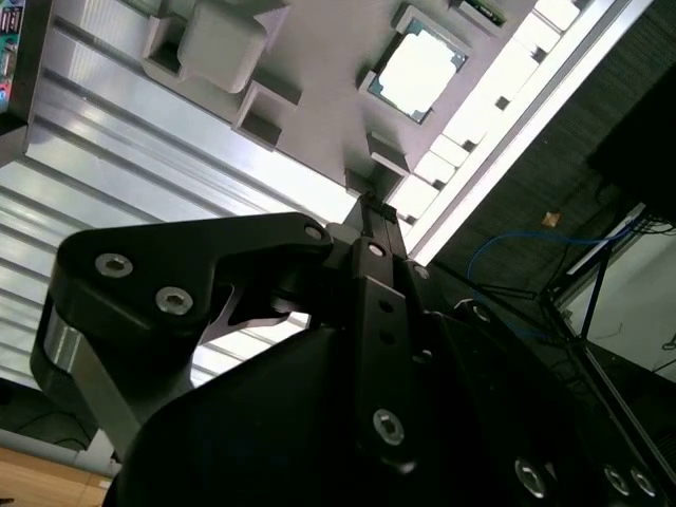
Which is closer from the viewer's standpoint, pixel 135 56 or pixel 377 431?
pixel 377 431

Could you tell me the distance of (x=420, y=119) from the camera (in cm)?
30.9

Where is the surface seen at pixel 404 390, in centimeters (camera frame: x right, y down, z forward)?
(1.2, 2.5, 7.5)

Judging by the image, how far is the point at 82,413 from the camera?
0.084 meters

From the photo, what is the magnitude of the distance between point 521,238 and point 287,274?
1341 millimetres

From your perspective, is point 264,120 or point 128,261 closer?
point 128,261

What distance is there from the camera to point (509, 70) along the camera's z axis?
307 mm

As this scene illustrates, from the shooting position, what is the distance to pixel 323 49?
0.295m

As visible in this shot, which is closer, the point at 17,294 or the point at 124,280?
the point at 124,280

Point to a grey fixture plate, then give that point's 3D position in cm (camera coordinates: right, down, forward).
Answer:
(318, 95), at (-1.3, -11.7, 31.2)

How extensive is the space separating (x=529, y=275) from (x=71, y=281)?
149.6 cm

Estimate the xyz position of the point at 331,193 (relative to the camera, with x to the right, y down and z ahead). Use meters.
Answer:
(-0.005, -0.050, 0.362)

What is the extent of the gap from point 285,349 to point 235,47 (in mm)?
139

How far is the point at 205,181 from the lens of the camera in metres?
0.356

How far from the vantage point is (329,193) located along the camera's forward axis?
1.186 feet

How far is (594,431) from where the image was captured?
89mm

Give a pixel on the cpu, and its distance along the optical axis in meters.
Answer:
(421,72), 0.288 meters

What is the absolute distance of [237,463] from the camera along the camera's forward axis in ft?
0.185

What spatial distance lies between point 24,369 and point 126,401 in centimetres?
54.5
